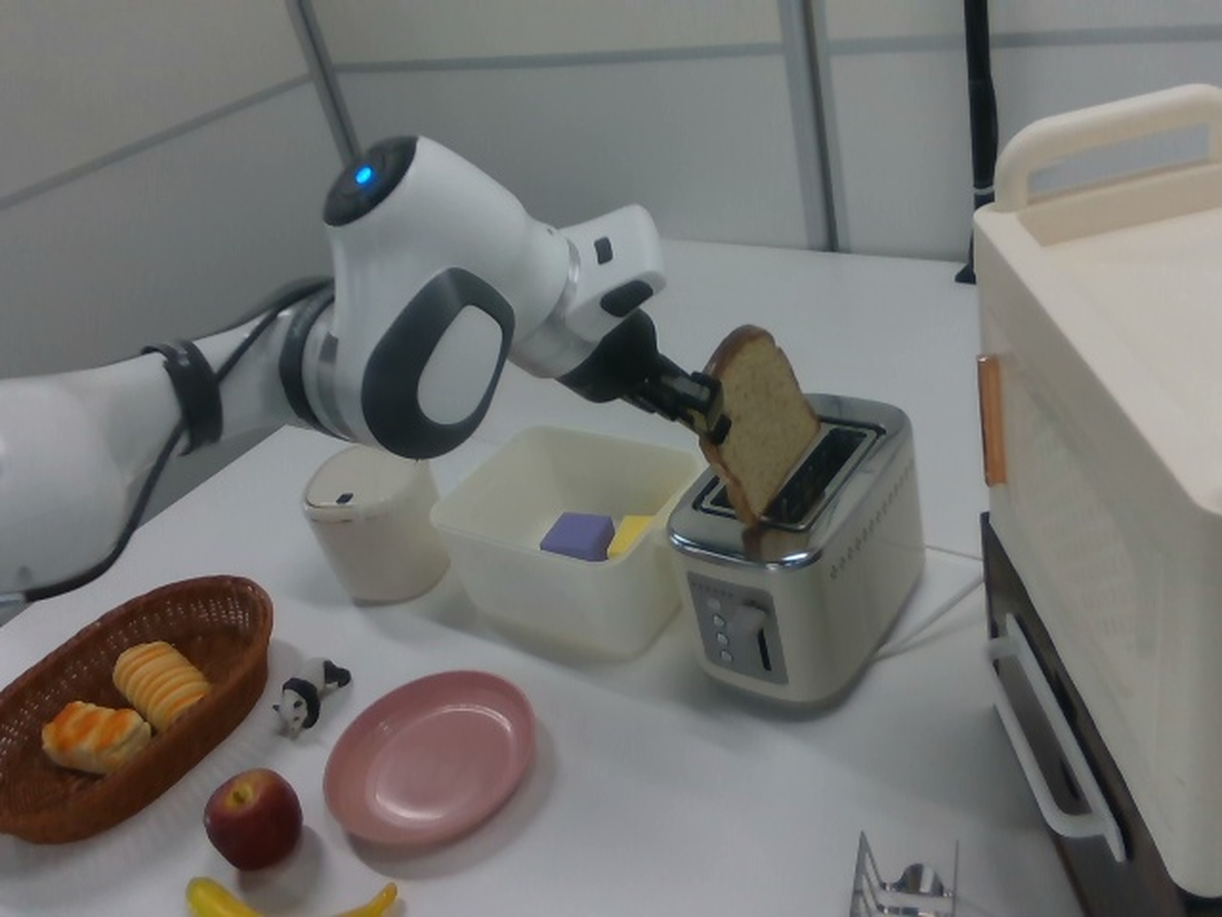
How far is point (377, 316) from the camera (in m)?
0.65
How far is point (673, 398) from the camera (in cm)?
82.3
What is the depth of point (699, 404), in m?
0.80
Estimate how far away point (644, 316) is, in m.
0.80
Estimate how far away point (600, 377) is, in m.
0.78
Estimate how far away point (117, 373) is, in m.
0.65
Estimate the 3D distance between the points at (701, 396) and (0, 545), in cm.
44.9
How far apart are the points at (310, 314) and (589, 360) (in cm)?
18.2
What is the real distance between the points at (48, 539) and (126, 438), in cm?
11.9
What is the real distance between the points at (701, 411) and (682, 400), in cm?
4.9
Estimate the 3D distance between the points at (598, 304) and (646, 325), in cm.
7.4
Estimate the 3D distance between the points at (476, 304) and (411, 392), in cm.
6.3
